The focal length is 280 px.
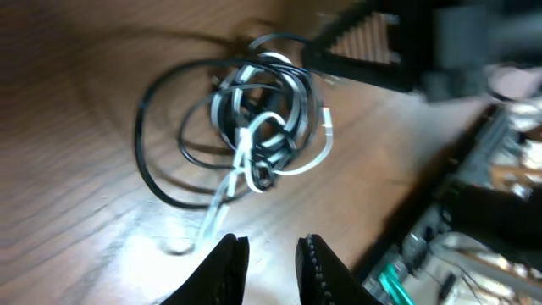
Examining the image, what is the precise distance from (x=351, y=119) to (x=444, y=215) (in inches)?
7.19

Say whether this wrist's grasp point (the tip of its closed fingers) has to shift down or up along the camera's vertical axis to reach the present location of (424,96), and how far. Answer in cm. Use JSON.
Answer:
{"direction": "up", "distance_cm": 6.4}

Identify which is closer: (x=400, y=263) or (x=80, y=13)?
(x=80, y=13)

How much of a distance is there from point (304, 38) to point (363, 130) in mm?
114

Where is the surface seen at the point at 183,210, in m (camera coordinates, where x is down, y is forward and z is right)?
(0.042, 0.201, -0.065)

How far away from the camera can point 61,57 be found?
0.155 metres

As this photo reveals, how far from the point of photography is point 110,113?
0.170 meters

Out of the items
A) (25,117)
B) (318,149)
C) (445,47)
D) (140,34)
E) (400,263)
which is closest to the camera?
(445,47)

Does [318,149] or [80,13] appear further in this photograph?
[318,149]

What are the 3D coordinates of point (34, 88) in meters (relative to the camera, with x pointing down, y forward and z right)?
(-0.035, 0.150, -0.132)

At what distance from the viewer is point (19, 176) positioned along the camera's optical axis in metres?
0.151

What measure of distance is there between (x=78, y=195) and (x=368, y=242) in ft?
0.928

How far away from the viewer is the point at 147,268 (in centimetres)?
19.2

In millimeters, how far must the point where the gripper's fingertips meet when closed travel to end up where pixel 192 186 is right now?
122

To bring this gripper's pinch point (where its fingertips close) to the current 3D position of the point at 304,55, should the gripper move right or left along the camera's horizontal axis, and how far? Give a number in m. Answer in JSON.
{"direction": "right", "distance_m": 0.023}

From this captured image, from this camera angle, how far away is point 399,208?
33.8 cm

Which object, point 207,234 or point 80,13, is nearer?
point 80,13

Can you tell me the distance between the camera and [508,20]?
0.431 ft

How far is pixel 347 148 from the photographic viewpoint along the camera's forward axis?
0.917ft

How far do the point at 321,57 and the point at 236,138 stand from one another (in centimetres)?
8.3

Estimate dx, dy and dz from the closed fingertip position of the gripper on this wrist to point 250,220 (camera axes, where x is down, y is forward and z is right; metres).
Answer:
(0.023, 0.135, -0.018)

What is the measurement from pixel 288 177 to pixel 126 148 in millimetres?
131

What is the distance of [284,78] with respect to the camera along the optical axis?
8.43 inches

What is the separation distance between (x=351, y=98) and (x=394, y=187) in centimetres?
12.8

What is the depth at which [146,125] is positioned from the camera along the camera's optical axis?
18.2 centimetres

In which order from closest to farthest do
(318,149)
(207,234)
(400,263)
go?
(207,234) < (318,149) < (400,263)

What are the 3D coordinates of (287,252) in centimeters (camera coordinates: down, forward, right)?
(9.3, 25.5, 1.3)
